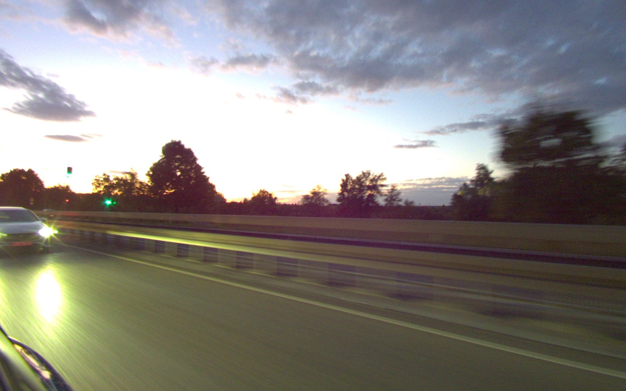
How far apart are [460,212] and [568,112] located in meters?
65.9

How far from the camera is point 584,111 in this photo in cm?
1570

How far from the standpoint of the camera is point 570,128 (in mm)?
15149

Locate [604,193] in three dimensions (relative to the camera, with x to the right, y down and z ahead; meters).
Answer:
(12.70, -0.08, 14.86)

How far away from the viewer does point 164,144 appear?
50915mm

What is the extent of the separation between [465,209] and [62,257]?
74989 mm

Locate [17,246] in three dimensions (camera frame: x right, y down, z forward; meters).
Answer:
(-9.93, 1.67, 11.54)

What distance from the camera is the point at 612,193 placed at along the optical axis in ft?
48.2

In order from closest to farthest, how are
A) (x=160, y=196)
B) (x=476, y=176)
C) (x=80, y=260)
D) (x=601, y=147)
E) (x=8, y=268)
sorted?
1. (x=8, y=268)
2. (x=80, y=260)
3. (x=601, y=147)
4. (x=160, y=196)
5. (x=476, y=176)

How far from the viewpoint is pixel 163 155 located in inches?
1981

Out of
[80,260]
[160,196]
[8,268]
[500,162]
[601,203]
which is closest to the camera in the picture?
[8,268]

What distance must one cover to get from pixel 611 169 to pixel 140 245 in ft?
69.2

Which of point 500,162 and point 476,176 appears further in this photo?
point 476,176

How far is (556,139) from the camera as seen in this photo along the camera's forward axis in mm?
14832

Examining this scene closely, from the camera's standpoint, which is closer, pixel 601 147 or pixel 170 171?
pixel 601 147

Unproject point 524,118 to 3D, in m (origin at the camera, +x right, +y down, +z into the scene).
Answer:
(10.05, -3.54, 16.30)

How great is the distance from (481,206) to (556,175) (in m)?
61.6

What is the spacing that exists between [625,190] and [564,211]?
232 centimetres

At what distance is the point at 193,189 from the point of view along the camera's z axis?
49.0 meters

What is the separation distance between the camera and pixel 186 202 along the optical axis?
4818 cm

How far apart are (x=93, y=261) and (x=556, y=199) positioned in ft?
60.3

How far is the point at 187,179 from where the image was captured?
50.2m

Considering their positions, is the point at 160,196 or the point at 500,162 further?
the point at 160,196
